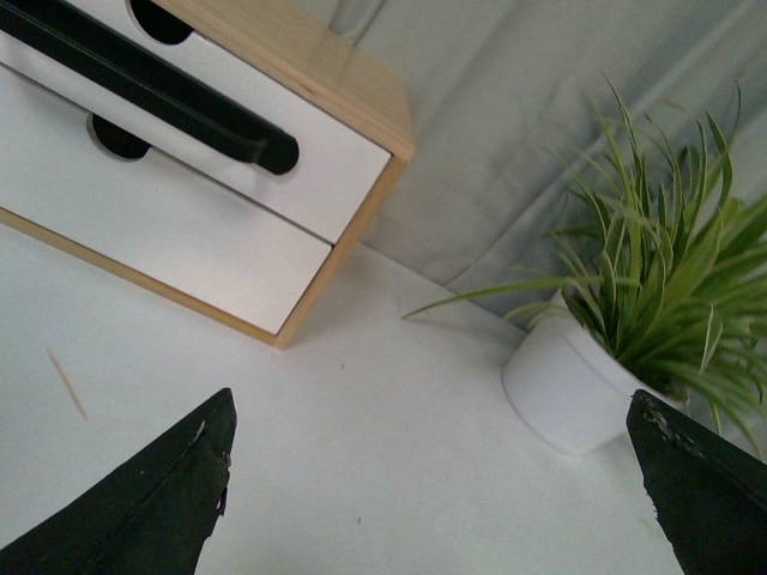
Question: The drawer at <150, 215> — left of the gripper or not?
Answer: Yes

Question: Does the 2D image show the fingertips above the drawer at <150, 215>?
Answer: No

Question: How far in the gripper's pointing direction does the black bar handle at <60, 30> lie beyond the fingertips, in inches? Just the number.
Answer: 8.2

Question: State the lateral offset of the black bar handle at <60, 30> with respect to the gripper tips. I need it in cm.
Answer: 18.0 to the left

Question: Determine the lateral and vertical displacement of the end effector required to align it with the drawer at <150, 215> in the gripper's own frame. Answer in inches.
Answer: 6.9 to the left / 2.0 down

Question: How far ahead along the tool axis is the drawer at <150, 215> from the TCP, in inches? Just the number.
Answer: 9.6

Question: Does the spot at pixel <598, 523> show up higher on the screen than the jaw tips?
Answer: No

